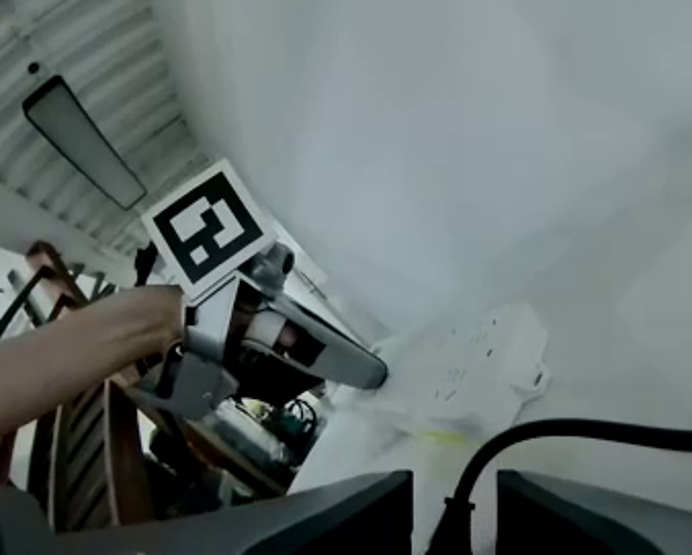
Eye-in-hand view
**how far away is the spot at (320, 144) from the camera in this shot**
around 36.3 inches

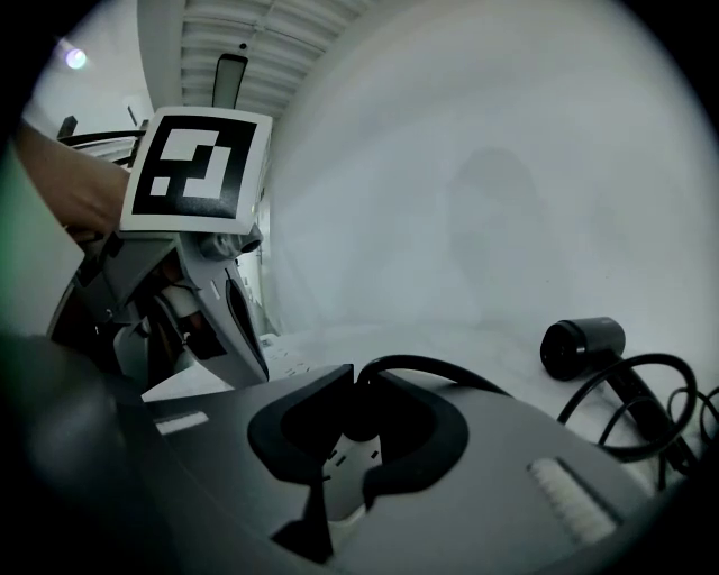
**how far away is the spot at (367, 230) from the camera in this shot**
around 21.5 inches

